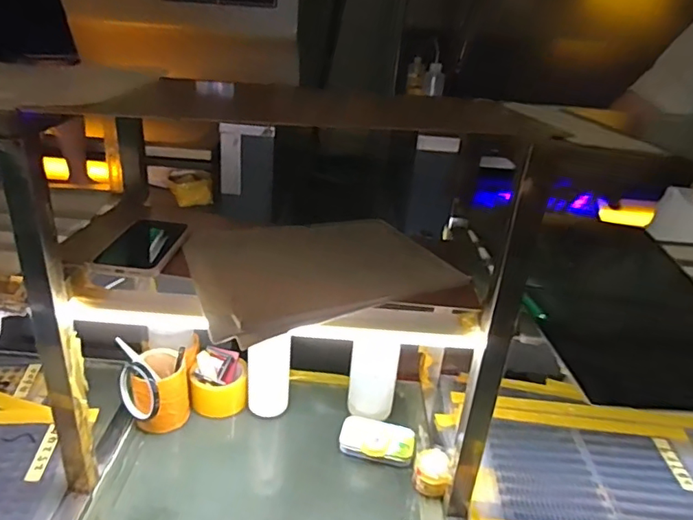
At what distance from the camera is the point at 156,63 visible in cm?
195.1

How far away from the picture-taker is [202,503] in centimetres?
69.9

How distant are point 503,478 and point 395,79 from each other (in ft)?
6.75

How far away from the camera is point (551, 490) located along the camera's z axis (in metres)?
0.78

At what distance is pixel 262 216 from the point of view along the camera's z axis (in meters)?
1.71

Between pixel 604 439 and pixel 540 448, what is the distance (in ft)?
0.38

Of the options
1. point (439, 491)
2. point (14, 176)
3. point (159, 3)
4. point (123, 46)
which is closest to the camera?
point (14, 176)

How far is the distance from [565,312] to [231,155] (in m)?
1.05

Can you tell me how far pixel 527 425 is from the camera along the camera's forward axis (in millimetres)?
905

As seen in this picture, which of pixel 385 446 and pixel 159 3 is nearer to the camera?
pixel 385 446

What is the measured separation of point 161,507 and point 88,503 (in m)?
0.09

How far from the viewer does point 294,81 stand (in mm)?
2290

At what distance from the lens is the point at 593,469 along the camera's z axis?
2.706 ft

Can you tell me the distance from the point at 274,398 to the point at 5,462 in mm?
389

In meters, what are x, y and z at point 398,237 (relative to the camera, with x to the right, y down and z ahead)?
(0.074, -0.033, 0.769)

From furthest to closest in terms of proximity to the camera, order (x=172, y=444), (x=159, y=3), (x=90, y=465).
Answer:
(x=159, y=3) > (x=172, y=444) > (x=90, y=465)

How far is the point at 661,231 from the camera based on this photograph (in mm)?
1295

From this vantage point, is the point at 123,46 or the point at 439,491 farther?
the point at 123,46

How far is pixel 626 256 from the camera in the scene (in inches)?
42.87

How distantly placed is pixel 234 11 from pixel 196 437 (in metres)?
1.77

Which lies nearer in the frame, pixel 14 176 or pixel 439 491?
pixel 14 176

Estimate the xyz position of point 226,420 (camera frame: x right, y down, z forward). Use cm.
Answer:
(-20.3, 27.0, 87.2)

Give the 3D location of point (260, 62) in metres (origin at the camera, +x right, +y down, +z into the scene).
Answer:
(-0.363, -0.830, 2.196)
